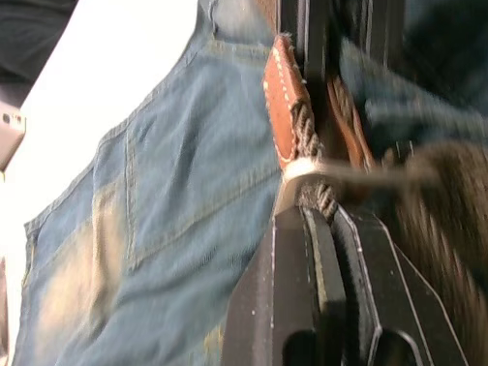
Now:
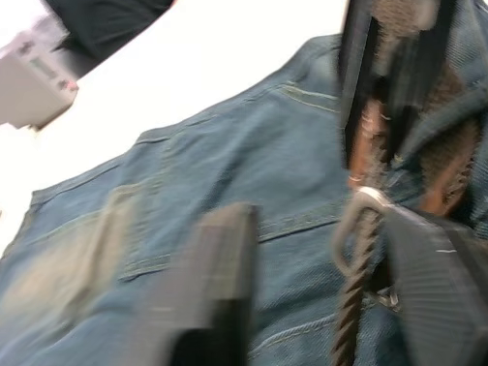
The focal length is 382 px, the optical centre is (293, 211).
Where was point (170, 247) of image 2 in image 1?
[162, 227]
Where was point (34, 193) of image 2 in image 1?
[26, 224]
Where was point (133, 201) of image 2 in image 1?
[116, 199]
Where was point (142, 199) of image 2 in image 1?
[123, 195]
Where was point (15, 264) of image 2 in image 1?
[36, 290]
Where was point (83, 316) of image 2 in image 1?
[111, 311]
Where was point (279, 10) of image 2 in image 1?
out of view
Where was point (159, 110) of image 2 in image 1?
[108, 107]
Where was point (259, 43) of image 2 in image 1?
[177, 7]
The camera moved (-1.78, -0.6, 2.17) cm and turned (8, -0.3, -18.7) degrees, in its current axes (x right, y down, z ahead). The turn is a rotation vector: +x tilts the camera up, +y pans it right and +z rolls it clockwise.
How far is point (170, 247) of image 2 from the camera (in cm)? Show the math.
Match in image 1: (162, 227)
Lens distortion: small
Corrected for the turn = (162, 227) rotated by (-8, 0.3, 18.7) degrees = (156, 237)
Disparity in x = 156 - 170 = -14 px
Pixels from centre = 156 - 293 = -137 px
Depth = (focal length * move right - pixels from centre * move ahead) / disparity = (382 * (-1.78) - (-137) * 2.17) / (-14) = (-679.96 - (-297.29)) / (-14) = -382.67 / (-14) = 27.3 cm
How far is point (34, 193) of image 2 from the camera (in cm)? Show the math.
Match in image 1: (26, 224)
Lens distortion: small
Corrected for the turn = (26, 224) rotated by (-8, 0.3, 18.7) degrees = (31, 191)
Disparity in x = 31 - 34 = -3 px, too small to triangulate
Estimated depth ≈ 48.3 cm
